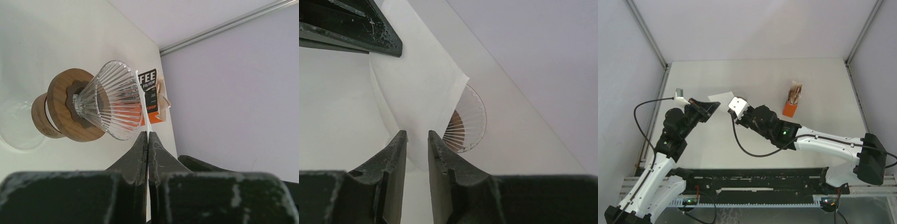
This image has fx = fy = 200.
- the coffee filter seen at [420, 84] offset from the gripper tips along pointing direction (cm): 4.2
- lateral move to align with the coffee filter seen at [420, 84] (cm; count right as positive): +0.3
